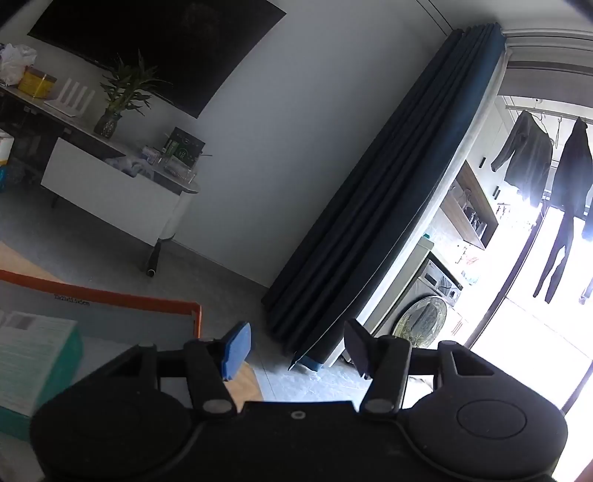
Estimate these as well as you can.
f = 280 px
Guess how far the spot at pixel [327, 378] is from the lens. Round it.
Looks like 143 cm.

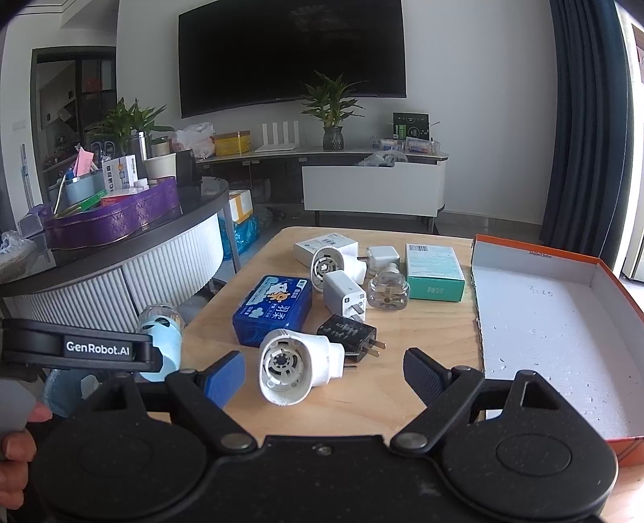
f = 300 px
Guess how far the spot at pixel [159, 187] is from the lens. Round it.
Looks like 48 cm.

